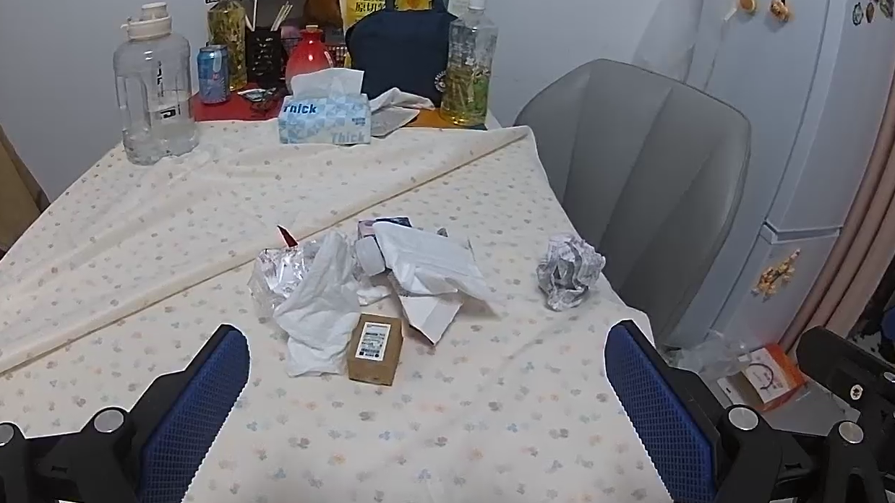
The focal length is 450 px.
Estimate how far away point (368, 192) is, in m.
0.522
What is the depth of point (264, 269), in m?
0.340
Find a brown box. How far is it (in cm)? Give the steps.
Position in the image: (374, 345)
Endpoints: (349, 345), (399, 352)
Span in pixels = √((399 − 349)² + (352 − 345)²) = 50 px
Physical span ≈ 3.5 cm
Depth = focal length × physical span / span in pixels = 450 × 3.5 / 50 = 31.5 cm
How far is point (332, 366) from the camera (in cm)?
29.8
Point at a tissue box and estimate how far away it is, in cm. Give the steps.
Position in the image: (318, 119)
Endpoints: (278, 119), (370, 119)
Span in pixels = 370 − 278 = 92 px
Physical span ≈ 13.4 cm
Depth = focal length × physical span / span in pixels = 450 × 13.4 / 92 = 65.5 cm
